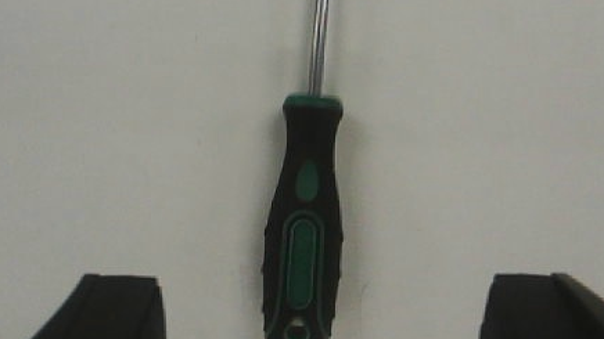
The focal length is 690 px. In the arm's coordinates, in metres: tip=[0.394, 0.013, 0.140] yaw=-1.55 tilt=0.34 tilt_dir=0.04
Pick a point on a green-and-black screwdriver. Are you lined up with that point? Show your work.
Green-and-black screwdriver: pixel (302, 234)
Spot straight below the gripper: (321, 206)
Gap right in the picture ≈ -0.007 m
Gap up in the picture ≈ -0.012 m
Picture right, in the arm's axes = (cos(yaw), sin(yaw)) = (cos(-1.55), sin(-1.55)) = (0.021, -1.000)
Picture up, in the arm's axes = (-sin(yaw), cos(yaw)) = (1.000, 0.021)
Move = gap right × picture right + gap up × picture up = -0.007 × (0.021, -1.000) + (-0.012) × (1.000, 0.021) = (-0.012, 0.007) m
Target = tip + move = (0.394, 0.013) + (-0.012, 0.007) = (0.382, 0.020) m
Length of the move = √((-0.012)² + 0.007²) = 0.014 m
Lined up (within 0.02 m)? 0.014 < 0.02, so yes
